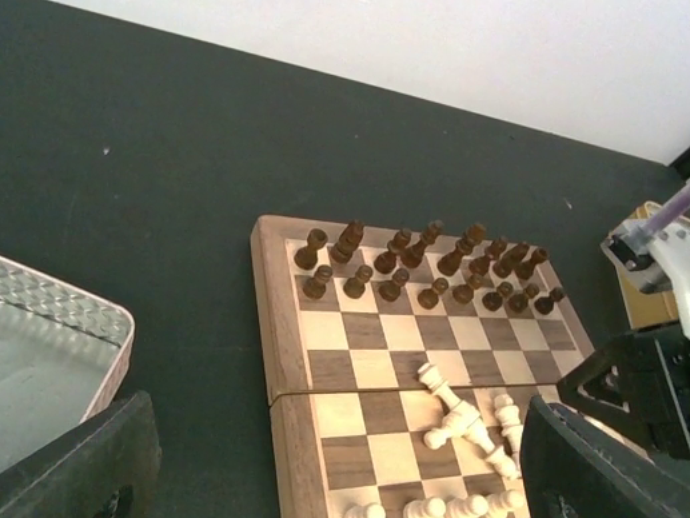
the spot at <475, 212> to the board at pixel <286, 381> depth separation - 22.7cm
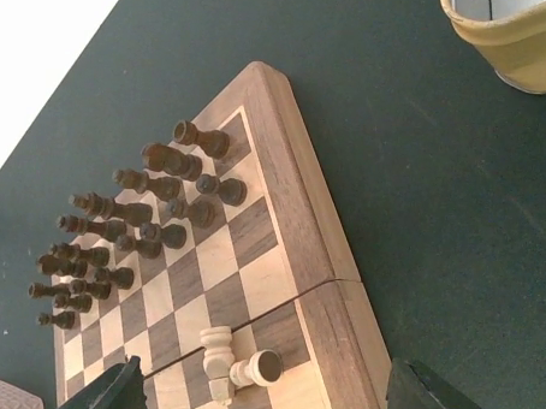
the spot at <338, 355> to the tray at pixel <522, 54> depth separation - 3.4cm
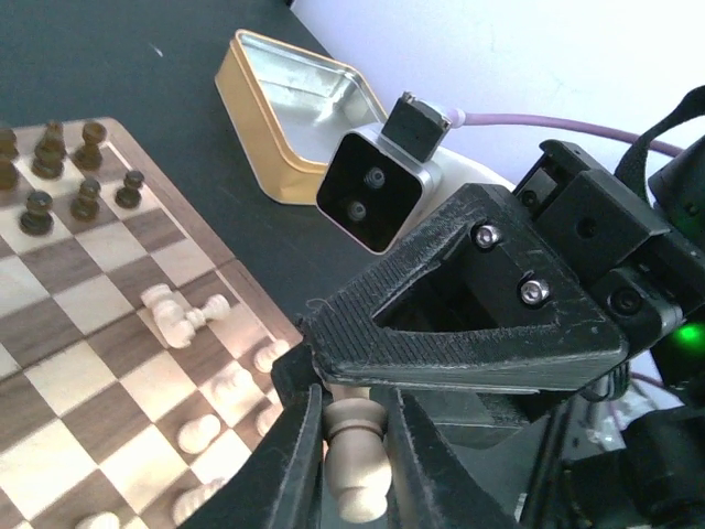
the spot at <80, 219> to the spot at <627, 235> depth separation - 14.7cm
